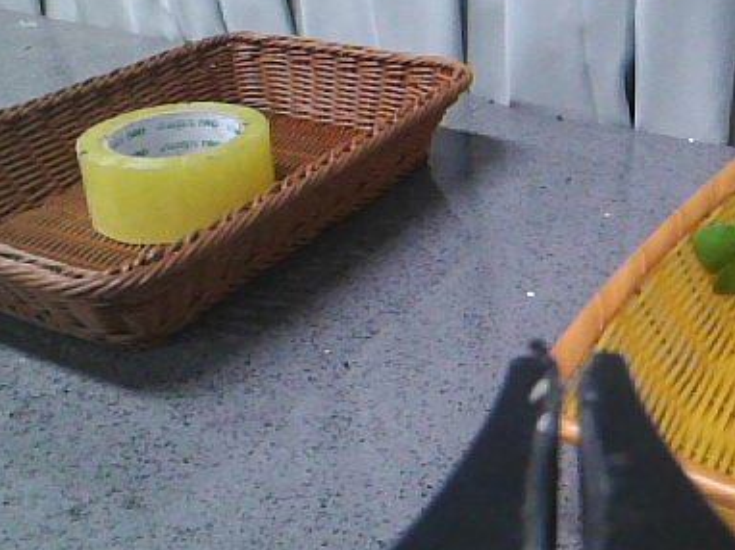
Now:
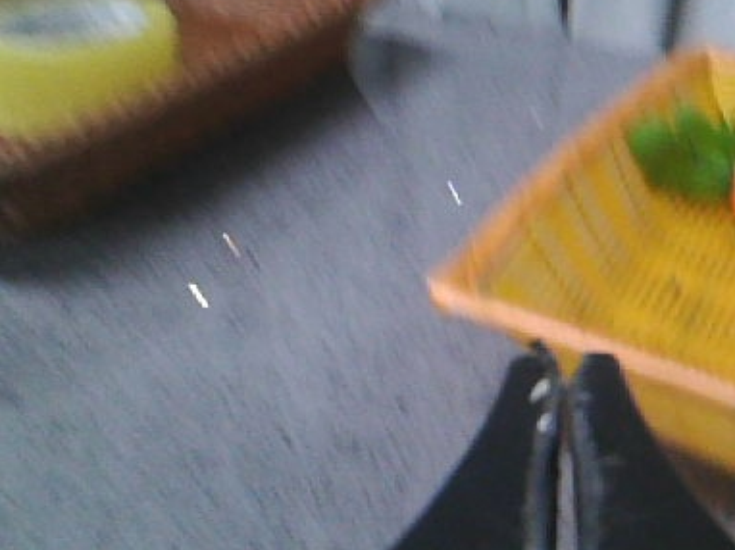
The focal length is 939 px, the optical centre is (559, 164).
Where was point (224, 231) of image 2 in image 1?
[318, 335]
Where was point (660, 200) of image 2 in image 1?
[728, 304]
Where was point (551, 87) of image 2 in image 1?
[619, 181]
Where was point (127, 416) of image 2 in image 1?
[240, 524]
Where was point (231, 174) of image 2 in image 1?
[324, 278]
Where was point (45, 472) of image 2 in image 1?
out of view
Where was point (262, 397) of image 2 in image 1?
[360, 504]
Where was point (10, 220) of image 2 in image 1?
[130, 332]
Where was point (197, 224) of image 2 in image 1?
[293, 328]
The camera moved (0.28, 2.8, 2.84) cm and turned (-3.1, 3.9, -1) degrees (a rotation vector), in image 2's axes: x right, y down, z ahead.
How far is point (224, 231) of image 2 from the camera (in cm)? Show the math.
In image 1: (318, 335)
Lens distortion: small
With the camera's turn undone = (318, 335) rotated by (3.1, -3.9, 1) degrees = (248, 281)
Parallax in y = 281 - 231 = 50 px
Pixels from centre = 281 - 164 = 117 px
Depth = (focal length × move down - pixels from centre × move ahead) / parallax = (939 × 2.8 - 117 × 2.84) / 50 = (2629.2 - 332.28) / 50 = 2296.92 / 50 = 45.9 cm
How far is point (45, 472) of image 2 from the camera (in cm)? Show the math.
In image 1: out of view, so can't triangulate
Depth by eye ≈ 32.2 cm
